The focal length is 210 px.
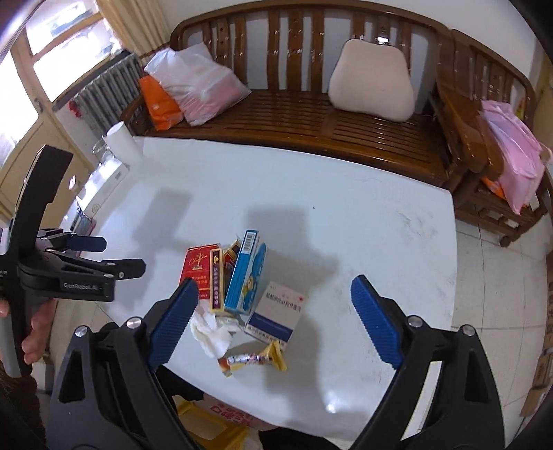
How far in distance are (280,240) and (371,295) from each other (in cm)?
25.6

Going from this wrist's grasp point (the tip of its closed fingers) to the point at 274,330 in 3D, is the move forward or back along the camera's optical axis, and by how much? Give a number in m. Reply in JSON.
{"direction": "forward", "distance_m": 0.124}

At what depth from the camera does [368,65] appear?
0.699m

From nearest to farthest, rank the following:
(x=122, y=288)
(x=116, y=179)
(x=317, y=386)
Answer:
(x=317, y=386) < (x=122, y=288) < (x=116, y=179)

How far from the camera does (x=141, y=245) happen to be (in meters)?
0.368

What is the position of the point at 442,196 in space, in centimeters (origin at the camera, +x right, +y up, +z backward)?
(34.2, 5.3, -34.0)

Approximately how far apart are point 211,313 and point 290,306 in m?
0.104

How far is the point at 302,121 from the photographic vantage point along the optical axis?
84.5 centimetres

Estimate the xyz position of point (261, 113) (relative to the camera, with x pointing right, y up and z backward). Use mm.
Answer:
(-76, 519, -920)

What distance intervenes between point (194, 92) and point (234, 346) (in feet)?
3.256

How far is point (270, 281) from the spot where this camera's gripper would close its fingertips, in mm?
188

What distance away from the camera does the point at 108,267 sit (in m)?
0.126

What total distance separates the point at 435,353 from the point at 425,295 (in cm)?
27.2

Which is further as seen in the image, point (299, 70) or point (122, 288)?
point (299, 70)

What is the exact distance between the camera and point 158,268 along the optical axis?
33.9 centimetres

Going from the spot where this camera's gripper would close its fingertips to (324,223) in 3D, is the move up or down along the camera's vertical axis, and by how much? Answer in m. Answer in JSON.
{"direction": "up", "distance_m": 0.035}

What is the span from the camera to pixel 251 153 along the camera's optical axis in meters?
0.458

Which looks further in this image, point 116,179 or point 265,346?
point 116,179

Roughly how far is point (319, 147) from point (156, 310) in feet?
2.517

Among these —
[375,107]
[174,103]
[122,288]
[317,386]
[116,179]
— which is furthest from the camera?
[174,103]

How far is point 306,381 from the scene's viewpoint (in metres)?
0.228

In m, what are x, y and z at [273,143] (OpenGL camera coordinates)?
(-0.014, 0.309, -0.799)

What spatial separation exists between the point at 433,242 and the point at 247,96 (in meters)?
1.140

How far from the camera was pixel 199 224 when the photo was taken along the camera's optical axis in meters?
0.376

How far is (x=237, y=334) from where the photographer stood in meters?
0.273

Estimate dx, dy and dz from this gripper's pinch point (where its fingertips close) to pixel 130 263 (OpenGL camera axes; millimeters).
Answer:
(-132, 0, -26)
